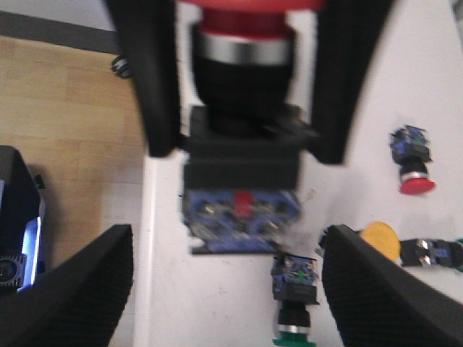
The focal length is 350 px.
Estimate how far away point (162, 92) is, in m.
0.107
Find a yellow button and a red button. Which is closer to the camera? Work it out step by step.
Yellow button: at (378, 234), depth ~ 37.1 cm
Red button: at (415, 186), depth ~ 41.3 cm
Comparison: 37.1 < 41.3
Closer to the camera: yellow button
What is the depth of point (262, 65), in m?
0.104
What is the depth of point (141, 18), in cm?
8.9
